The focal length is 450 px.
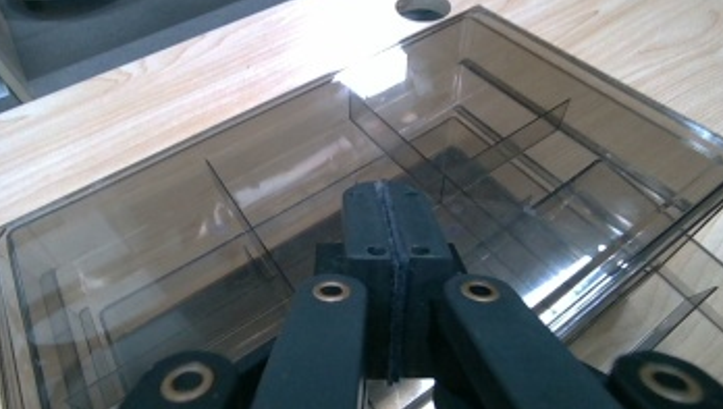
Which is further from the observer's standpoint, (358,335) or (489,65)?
(489,65)

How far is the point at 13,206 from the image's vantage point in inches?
10.73

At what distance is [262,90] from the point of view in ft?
1.107

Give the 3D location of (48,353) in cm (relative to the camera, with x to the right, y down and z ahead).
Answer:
(-9.3, 4.4, 12.7)

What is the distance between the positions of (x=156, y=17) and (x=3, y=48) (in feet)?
1.424

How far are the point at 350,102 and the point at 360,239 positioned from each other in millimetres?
129

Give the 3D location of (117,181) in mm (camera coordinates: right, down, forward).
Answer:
(-88, -8, 157)

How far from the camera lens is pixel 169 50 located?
1.202ft

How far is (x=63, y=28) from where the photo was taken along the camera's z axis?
4.413ft

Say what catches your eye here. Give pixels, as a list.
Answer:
- clear box (204, 202)

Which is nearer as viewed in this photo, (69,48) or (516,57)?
(516,57)

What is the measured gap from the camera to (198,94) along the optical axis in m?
0.334

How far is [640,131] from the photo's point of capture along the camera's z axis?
0.179 meters

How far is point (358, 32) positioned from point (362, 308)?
354mm

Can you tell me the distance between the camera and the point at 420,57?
0.215 m

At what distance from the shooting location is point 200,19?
1.361 m

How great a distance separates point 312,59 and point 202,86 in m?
0.090
